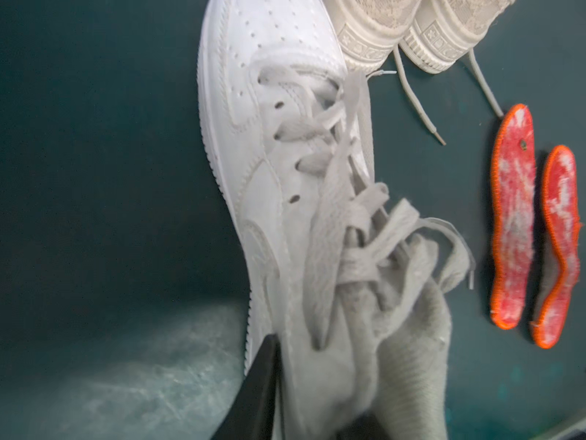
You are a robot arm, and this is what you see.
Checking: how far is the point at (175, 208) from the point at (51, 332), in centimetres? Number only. 7.9
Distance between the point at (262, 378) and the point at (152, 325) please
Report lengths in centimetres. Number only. 9.8
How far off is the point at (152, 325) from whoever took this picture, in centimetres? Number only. 14.1
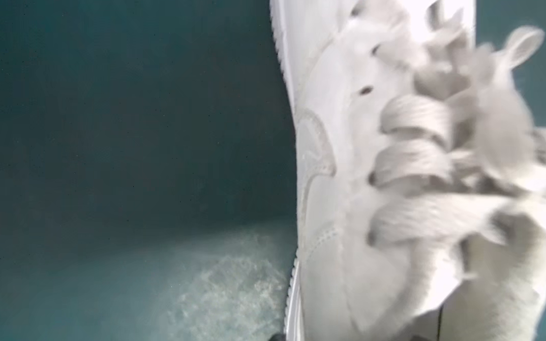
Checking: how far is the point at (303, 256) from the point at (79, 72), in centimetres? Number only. 13.1
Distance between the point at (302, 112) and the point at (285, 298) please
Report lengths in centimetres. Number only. 10.5
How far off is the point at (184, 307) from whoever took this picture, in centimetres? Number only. 18.0
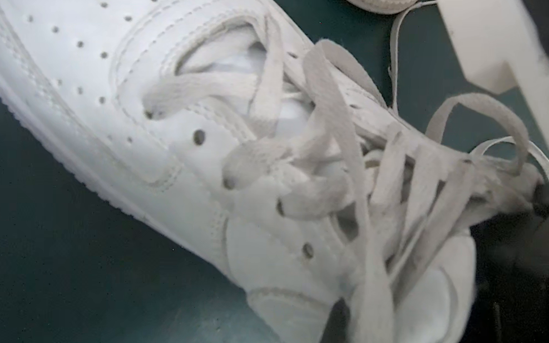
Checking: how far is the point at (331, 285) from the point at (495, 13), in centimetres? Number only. 7.0
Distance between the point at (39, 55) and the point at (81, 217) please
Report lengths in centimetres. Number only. 6.0
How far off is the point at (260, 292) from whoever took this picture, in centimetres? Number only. 11.0
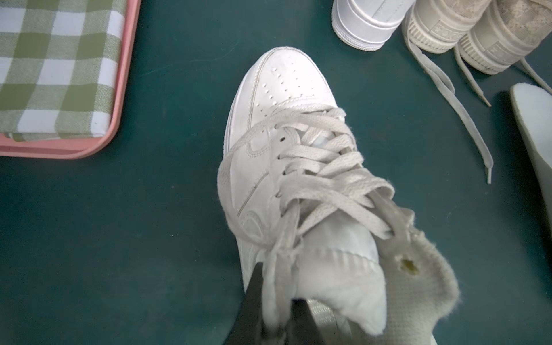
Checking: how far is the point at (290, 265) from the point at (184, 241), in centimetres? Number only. 11.6
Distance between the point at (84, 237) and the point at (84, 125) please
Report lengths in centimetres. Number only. 8.3
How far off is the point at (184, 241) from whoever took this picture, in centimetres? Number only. 16.4
